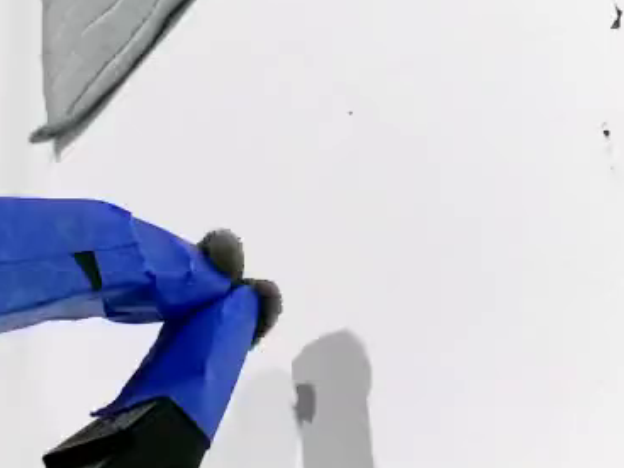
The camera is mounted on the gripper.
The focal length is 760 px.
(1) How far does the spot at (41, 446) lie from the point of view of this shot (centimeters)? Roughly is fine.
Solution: It's 24 centimeters away.
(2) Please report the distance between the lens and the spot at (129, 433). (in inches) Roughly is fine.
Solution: Roughly 4 inches from the viewpoint.
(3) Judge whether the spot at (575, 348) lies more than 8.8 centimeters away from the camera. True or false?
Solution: true
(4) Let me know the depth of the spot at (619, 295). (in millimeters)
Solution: Maybe 118 millimeters.
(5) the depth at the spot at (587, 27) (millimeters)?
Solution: It's 134 millimeters away.
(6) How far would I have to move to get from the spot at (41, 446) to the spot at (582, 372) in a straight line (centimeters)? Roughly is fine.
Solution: Close to 18 centimeters.
